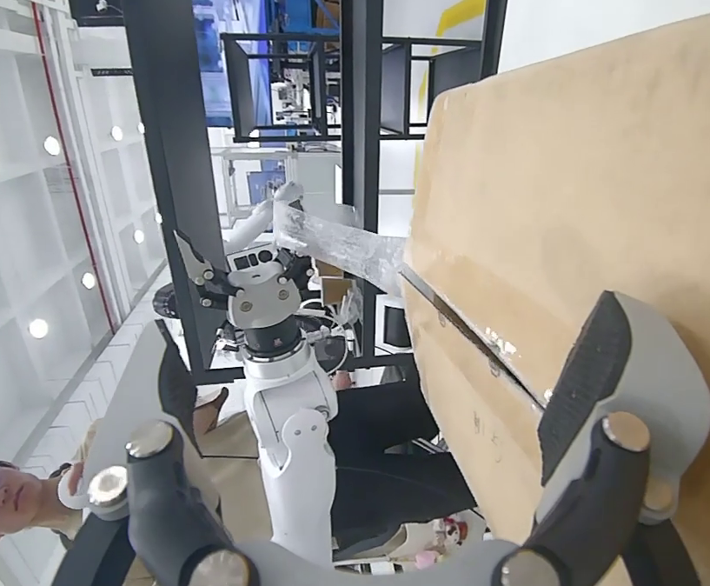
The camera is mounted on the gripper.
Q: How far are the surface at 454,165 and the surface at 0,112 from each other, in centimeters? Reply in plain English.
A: The distance from the surface at 454,165 to the surface at 0,112 is 582.6 cm.
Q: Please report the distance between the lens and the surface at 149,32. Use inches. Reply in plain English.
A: The z-distance from the camera to the surface at 149,32 is 24.3 in.
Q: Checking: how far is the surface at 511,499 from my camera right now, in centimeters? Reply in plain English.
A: The distance between the lens and the surface at 511,499 is 17.9 cm.
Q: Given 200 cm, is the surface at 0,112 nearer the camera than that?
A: Nope.
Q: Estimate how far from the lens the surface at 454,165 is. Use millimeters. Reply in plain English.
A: The surface at 454,165 sits 214 mm from the camera.
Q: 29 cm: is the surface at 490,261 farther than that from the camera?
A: Nope.
